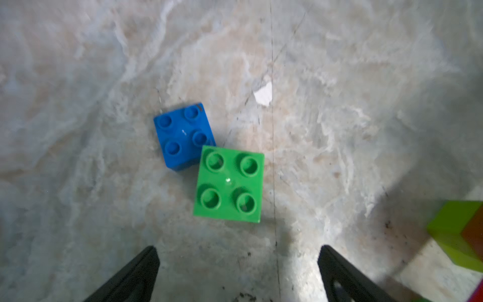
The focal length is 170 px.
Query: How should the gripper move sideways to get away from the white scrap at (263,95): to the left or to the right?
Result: left
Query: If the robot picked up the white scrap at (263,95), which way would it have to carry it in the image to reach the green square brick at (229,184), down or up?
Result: down
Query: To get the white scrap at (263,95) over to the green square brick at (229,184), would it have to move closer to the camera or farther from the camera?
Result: closer
